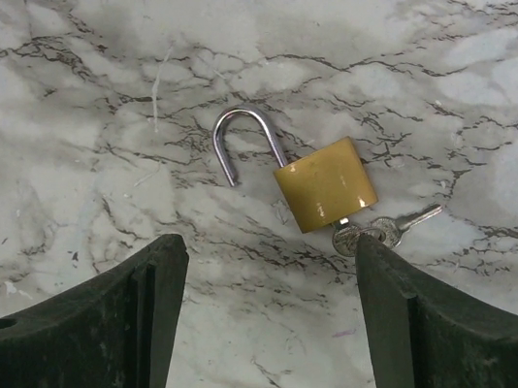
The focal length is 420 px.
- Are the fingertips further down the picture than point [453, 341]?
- Nope.
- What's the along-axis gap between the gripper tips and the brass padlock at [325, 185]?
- Roughly 3.6cm ahead of the tips.
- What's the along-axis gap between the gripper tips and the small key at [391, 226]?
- Roughly 2.9cm ahead of the tips.
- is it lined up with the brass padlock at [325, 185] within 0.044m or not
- Yep.
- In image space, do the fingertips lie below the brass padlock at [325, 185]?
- Yep.
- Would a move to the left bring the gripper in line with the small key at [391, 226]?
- Nope.
